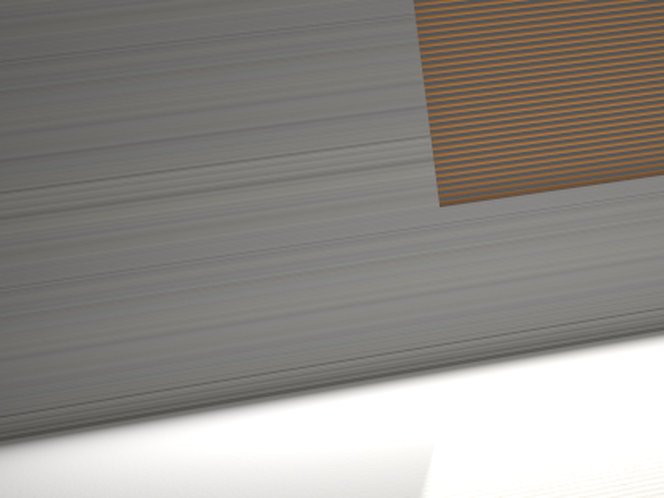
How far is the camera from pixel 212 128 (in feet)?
18.5

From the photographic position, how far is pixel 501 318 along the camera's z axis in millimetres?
5836

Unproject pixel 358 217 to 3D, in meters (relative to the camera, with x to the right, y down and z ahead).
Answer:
(0.11, -0.13, 5.73)

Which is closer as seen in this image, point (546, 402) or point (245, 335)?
point (546, 402)

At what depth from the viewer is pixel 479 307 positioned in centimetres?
582

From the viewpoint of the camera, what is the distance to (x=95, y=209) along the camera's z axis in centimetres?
561

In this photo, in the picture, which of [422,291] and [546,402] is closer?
[546,402]

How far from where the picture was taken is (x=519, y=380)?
537cm

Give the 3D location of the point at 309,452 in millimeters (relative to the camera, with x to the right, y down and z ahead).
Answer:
(-73, 683, 4736)

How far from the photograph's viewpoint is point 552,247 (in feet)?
19.1

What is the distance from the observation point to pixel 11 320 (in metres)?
5.61

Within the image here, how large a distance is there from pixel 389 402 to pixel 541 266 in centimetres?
98

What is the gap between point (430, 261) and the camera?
578cm

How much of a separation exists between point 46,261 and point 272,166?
953 mm

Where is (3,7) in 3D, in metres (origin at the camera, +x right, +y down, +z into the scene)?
(-1.25, -0.93, 5.50)

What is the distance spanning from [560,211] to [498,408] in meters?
1.19

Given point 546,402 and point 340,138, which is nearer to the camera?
point 546,402

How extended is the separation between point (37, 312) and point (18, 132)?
707 millimetres

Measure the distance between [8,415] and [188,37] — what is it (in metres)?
1.64

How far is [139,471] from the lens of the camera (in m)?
4.83
